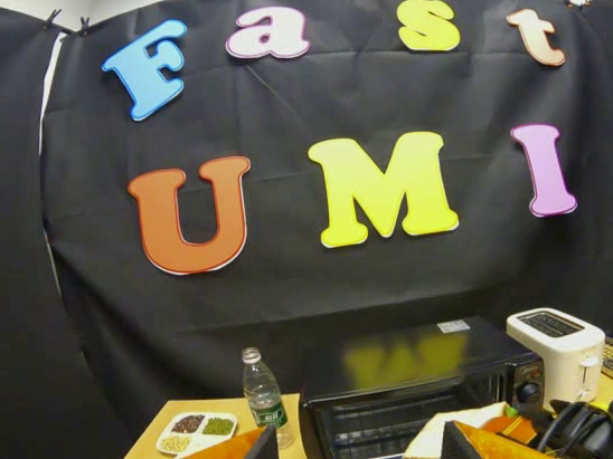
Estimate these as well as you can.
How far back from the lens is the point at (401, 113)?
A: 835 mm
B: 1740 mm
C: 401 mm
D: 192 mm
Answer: A
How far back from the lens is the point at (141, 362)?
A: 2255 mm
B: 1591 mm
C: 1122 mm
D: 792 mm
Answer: D
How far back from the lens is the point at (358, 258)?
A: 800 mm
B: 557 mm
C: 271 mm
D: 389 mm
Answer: A
